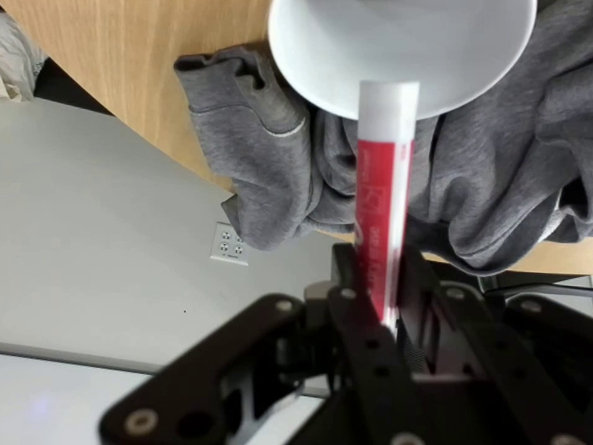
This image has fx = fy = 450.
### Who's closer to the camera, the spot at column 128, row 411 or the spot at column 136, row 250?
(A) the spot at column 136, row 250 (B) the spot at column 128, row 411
(B)

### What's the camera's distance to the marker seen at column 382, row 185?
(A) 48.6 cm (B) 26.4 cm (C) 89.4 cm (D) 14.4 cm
(D)

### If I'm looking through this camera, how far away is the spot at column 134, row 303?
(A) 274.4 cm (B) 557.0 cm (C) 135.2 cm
(C)

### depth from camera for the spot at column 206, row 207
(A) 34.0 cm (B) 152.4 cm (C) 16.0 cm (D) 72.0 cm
(B)

